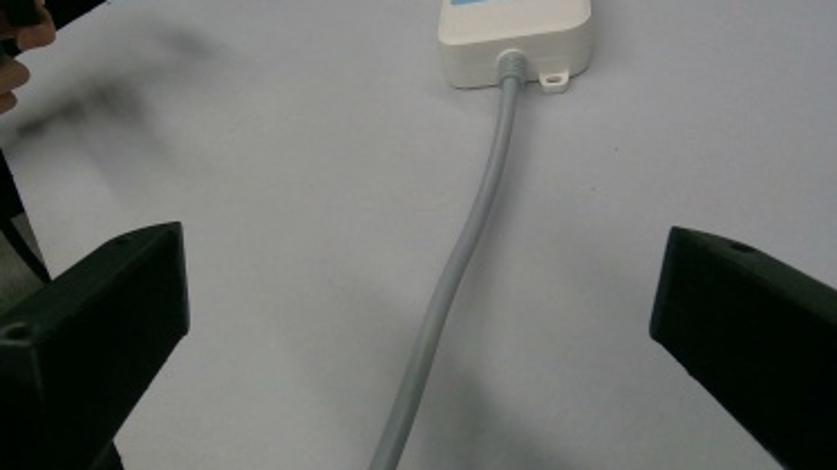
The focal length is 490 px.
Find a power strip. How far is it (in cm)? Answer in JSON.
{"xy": [515, 3], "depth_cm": 23.6}
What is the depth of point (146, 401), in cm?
19.6
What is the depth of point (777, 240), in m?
0.157
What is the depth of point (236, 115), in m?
0.305
